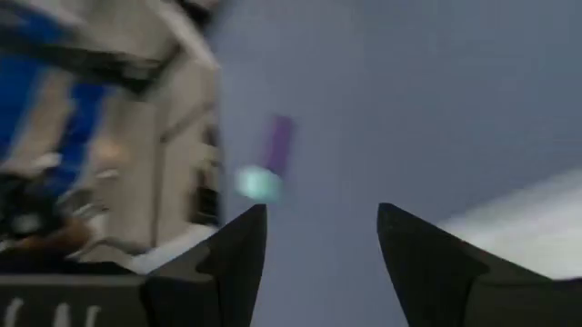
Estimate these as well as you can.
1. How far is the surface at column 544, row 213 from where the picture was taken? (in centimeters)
around 19.8 centimeters
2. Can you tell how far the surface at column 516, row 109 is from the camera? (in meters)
around 0.228 meters
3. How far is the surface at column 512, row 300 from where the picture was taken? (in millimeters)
around 48 millimeters
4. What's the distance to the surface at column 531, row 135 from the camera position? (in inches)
around 8.5 inches
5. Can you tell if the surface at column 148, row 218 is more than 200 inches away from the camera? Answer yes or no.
no
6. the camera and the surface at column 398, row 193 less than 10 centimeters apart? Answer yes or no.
no
